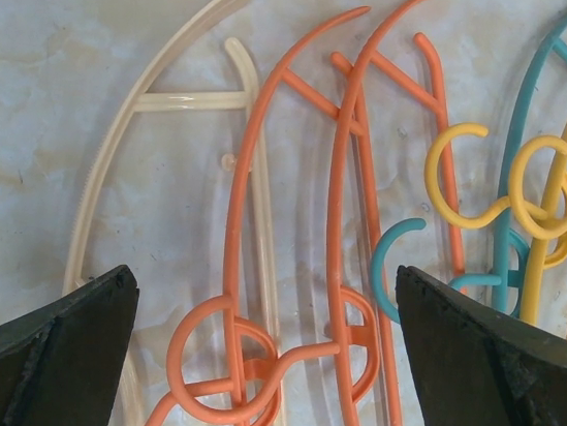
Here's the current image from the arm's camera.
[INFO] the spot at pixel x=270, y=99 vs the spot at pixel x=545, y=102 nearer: spot at pixel x=270, y=99
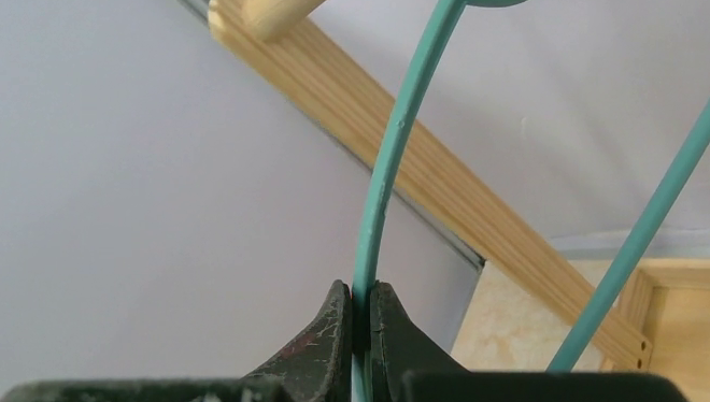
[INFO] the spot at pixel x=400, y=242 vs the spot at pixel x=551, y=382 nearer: spot at pixel x=551, y=382
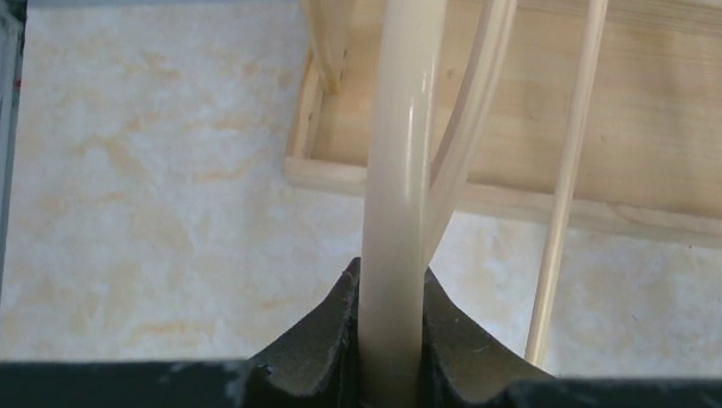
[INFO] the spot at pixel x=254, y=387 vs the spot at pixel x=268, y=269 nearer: spot at pixel x=254, y=387
